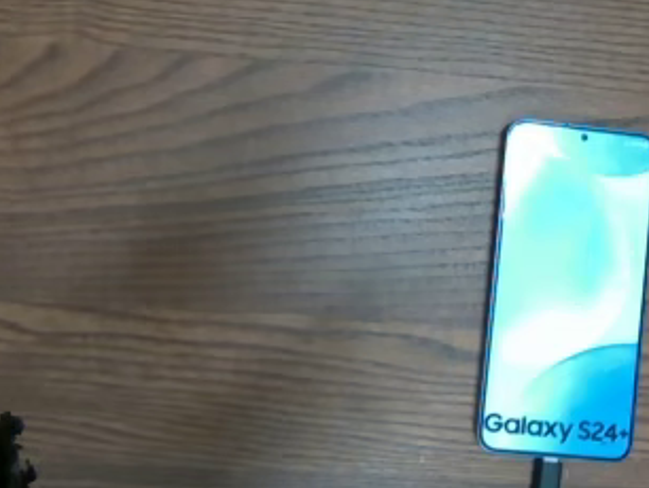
Before the grasp: does the phone seen at (577, 172) fit within a 60 mm grip aperture?
[A] No
[B] Yes
=> A
How big is the phone seen at (577, 172) along its longest side?
[A] 85 mm
[B] 156 mm
=> B
